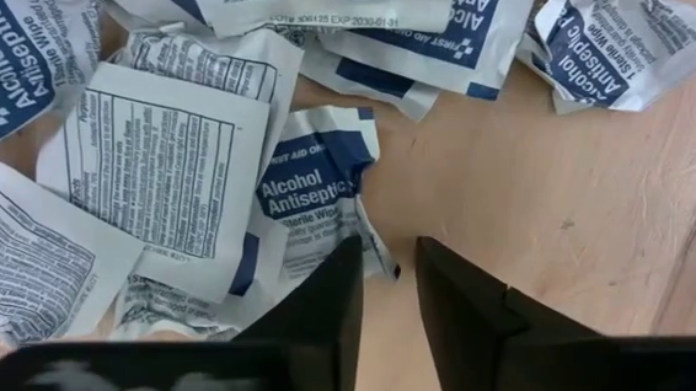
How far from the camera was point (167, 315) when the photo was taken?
0.356 ft

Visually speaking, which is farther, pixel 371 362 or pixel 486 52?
pixel 371 362

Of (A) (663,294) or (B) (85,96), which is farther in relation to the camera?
(A) (663,294)

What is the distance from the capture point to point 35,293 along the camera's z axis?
0.105 metres

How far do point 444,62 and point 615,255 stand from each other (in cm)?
7.2

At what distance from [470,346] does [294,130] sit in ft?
0.197

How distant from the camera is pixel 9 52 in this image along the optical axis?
83 millimetres

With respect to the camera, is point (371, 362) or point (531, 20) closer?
point (531, 20)

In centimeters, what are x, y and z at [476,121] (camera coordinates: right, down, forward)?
(3.3, -1.9, 10.1)

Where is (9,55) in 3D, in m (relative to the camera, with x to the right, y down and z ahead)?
(-0.069, -0.029, 0.083)

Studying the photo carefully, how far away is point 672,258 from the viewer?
0.355 feet

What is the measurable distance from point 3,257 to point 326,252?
8.2cm

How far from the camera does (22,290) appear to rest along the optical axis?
0.105 metres

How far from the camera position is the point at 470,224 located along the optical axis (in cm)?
10.6

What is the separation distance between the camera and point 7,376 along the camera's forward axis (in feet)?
0.118

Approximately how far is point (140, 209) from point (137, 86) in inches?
1.11

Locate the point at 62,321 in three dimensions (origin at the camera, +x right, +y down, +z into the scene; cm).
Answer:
(-7.6, 3.3, 10.8)

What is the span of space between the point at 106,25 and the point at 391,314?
0.102 meters

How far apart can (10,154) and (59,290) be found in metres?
0.037

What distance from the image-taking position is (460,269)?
0.273ft

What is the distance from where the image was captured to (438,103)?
3.94 inches
